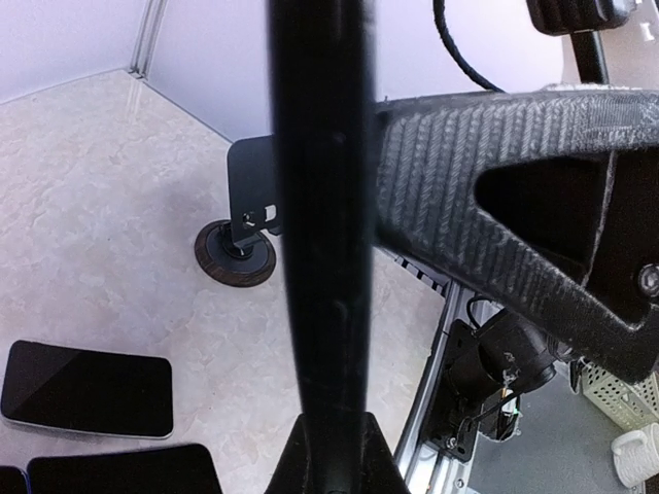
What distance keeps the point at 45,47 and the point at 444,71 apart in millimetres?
619

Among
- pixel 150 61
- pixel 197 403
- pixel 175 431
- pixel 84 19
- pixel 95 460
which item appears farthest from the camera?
pixel 150 61

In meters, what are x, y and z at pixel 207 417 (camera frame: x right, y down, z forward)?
(-0.101, 0.139, 0.265)

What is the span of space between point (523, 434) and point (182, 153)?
0.604 metres

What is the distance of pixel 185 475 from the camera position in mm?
218

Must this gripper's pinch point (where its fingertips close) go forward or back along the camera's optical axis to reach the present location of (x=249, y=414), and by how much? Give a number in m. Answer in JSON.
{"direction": "forward", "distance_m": 0.189}

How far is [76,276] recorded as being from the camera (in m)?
0.286

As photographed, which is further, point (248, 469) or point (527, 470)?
point (527, 470)

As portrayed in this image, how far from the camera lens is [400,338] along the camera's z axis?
0.422 metres

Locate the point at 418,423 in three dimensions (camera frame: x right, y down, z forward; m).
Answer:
(0.093, 0.186, 0.348)

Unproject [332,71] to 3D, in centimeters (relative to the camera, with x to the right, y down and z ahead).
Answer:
(0.0, -1.8, 3.4)

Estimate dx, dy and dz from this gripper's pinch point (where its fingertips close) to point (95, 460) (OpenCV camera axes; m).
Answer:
(-0.170, 0.102, 0.097)

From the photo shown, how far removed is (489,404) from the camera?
37.5cm

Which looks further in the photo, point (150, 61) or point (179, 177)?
point (150, 61)

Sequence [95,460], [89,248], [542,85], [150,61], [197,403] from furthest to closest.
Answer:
[150,61], [542,85], [89,248], [197,403], [95,460]

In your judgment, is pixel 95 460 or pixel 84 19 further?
pixel 84 19

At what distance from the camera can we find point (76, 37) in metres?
0.437

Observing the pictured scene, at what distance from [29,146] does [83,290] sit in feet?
0.811

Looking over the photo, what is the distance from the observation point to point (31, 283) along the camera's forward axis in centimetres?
25.5

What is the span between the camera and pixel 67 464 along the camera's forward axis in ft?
0.582

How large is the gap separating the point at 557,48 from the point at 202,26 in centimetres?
56.9

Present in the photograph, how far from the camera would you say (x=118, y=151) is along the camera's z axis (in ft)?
1.368

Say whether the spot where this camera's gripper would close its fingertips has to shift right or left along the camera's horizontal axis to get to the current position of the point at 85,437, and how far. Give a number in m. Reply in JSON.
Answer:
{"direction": "left", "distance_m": 0.185}

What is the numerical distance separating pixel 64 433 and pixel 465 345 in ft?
1.489

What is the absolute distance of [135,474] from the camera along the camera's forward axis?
7.86 inches

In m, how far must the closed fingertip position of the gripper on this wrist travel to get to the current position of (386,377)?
0.300

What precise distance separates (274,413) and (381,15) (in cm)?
49.8
